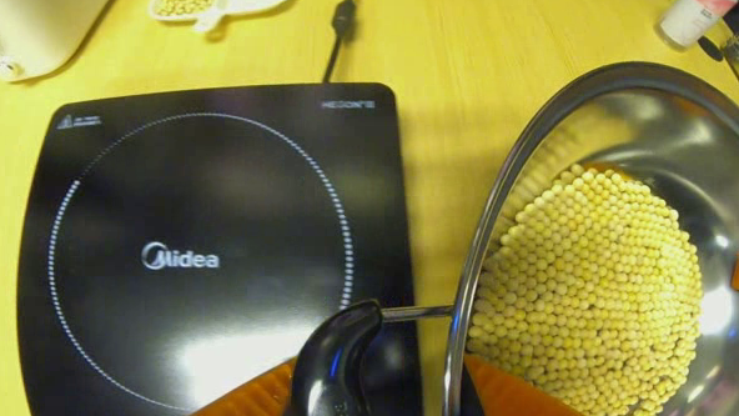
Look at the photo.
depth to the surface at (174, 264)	8.1in
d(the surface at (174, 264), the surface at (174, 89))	7.2in
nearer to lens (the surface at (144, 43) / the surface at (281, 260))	the surface at (281, 260)
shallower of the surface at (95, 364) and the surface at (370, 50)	the surface at (95, 364)
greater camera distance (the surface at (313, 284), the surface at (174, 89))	the surface at (174, 89)
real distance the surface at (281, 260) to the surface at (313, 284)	0.9in
